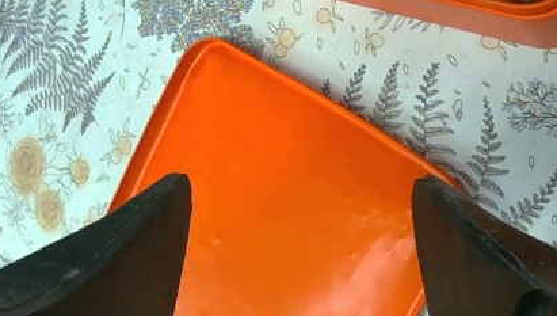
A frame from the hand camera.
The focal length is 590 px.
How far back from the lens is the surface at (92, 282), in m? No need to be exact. around 0.08 meters
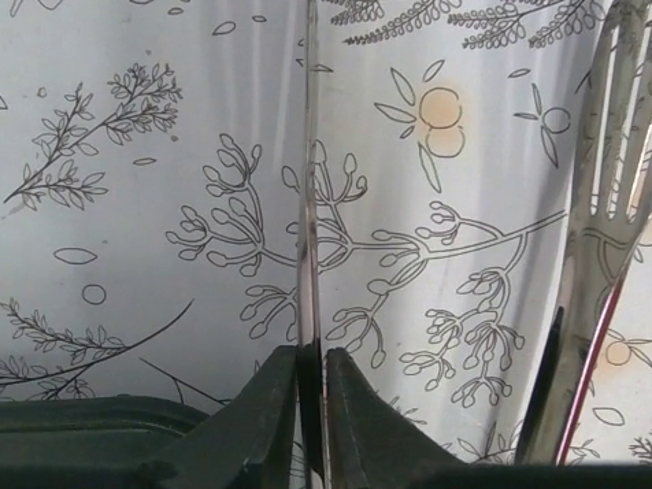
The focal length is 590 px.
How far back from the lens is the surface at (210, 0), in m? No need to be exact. around 0.15 meters
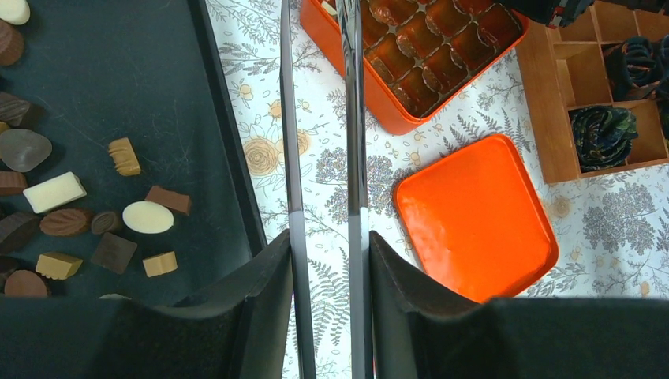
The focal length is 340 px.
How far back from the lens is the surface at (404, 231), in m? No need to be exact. around 0.38 meters
